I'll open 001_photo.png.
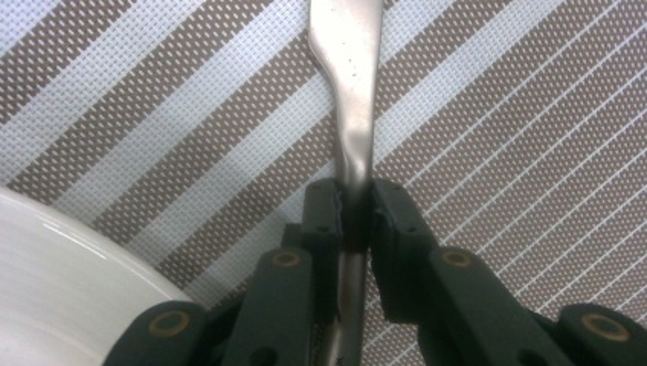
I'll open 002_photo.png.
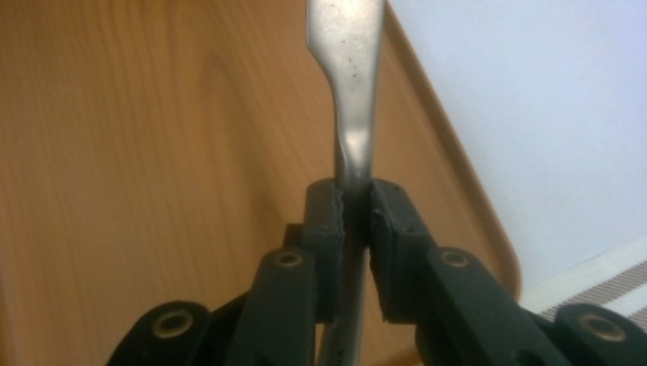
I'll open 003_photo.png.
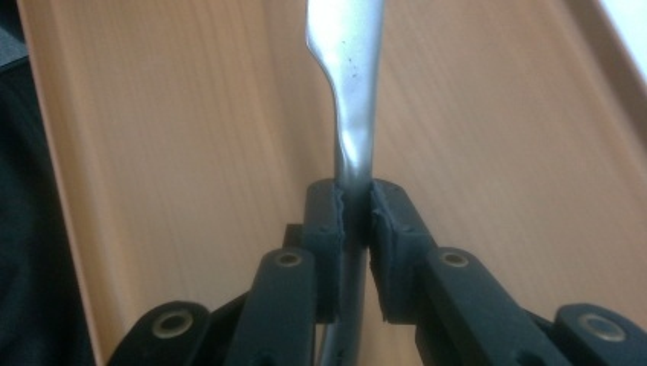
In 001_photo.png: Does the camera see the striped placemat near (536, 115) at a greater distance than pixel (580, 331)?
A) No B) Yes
B) Yes
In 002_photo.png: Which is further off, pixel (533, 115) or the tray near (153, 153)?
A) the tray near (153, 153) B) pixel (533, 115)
B) pixel (533, 115)
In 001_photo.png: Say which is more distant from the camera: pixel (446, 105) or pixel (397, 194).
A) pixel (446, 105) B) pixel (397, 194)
A) pixel (446, 105)
